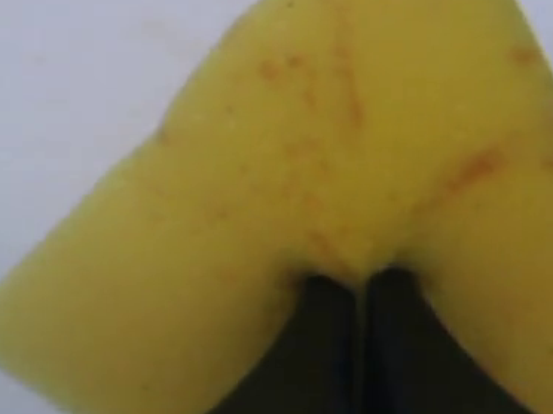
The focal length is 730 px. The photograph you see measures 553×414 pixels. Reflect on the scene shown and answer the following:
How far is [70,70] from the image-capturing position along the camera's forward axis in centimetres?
16.1

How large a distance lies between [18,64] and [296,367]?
0.107 m

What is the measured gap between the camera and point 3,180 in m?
0.166

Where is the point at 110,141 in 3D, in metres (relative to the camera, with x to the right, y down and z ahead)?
(-0.036, -0.014, 0.163)

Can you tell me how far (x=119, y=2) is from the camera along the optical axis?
15.9 centimetres

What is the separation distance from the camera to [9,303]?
0.543 feet

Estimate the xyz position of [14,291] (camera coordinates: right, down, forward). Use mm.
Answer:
(-55, 18, 165)

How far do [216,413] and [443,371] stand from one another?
0.026m

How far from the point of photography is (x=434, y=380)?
8.1cm

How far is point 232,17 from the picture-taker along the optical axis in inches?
6.17

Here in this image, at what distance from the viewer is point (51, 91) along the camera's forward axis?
0.162m

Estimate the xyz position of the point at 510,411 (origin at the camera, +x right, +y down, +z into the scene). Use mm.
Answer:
(24, 21, 74)

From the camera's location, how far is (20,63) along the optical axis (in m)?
0.162

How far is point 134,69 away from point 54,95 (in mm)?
18

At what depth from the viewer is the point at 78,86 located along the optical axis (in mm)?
162
